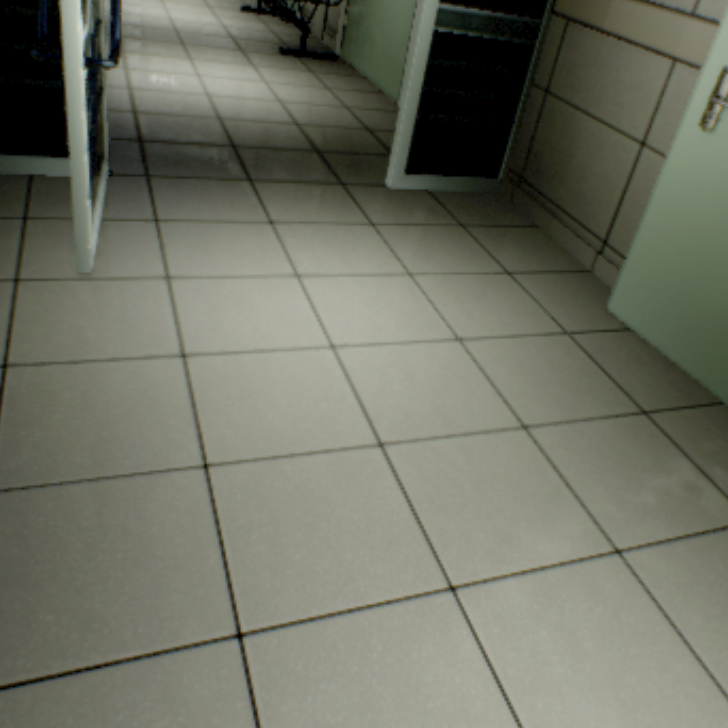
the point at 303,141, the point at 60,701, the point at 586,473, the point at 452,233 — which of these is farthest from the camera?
the point at 303,141

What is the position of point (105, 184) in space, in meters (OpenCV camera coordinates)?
(-1.16, -0.82, 3.07)

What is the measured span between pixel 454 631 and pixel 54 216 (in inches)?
90.3

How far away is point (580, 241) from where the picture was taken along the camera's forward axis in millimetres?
3329

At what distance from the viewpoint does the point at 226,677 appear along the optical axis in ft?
4.59

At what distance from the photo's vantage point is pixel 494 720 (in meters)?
1.41

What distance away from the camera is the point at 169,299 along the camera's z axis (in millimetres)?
2466

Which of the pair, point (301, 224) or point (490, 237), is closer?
point (301, 224)

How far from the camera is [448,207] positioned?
12.0ft

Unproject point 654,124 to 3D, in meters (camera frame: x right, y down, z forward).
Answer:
(1.26, -1.05, 2.84)

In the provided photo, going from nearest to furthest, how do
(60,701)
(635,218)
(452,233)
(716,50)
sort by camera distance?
(60,701) < (716,50) < (635,218) < (452,233)

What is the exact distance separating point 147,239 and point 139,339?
0.72m

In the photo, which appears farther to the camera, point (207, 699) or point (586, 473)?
point (586, 473)

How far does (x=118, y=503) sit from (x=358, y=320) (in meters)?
1.15

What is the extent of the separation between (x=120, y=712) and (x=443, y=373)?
4.62ft

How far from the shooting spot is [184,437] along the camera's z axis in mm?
1917

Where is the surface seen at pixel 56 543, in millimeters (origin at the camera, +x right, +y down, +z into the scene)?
(-684, 394, 1586)

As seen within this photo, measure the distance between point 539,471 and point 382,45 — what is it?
4515mm

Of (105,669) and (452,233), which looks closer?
(105,669)

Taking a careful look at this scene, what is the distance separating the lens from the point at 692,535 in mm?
1919

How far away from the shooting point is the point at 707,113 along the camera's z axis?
2.30m

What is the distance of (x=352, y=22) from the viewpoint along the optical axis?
6.02 meters

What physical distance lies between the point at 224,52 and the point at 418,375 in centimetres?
456
